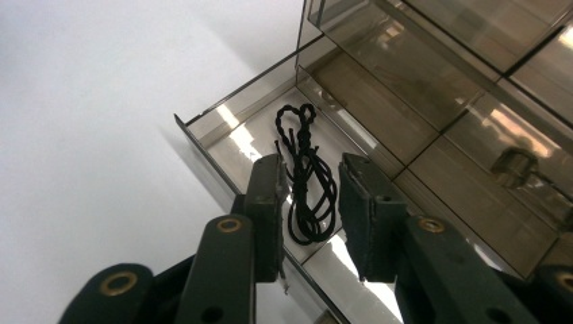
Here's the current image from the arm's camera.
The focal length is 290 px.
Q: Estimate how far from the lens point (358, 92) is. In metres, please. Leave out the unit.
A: 0.167
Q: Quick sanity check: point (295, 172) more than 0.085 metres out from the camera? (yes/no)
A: Yes.
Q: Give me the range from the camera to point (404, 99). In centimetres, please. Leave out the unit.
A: 12.3
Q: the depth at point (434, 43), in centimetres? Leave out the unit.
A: 10.0
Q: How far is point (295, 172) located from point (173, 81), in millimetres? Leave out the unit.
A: 87
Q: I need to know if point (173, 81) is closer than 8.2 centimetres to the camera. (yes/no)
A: No.
